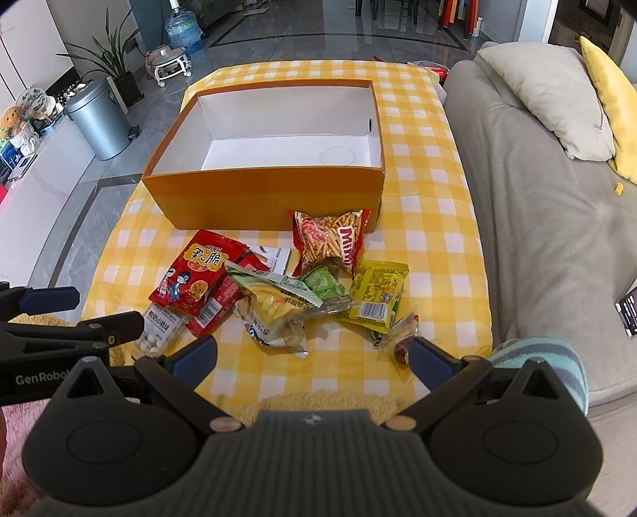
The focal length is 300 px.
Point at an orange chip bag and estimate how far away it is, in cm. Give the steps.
Pixel: (328, 239)
Opposite edges: (293, 243), (362, 241)
Size in the image = sqrt((362 - 293)^2 + (243 - 241)^2) = 69 px
Actual size ≈ 7.9 cm
Distance from the camera = focal length * actual size / size in the image = 300 * 7.9 / 69 = 34.3 cm
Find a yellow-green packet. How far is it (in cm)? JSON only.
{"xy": [377, 284], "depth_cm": 32.1}
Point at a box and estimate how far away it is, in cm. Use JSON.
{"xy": [246, 155], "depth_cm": 48.1}
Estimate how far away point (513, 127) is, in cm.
52.9
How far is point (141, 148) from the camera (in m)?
1.203
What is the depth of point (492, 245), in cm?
55.7
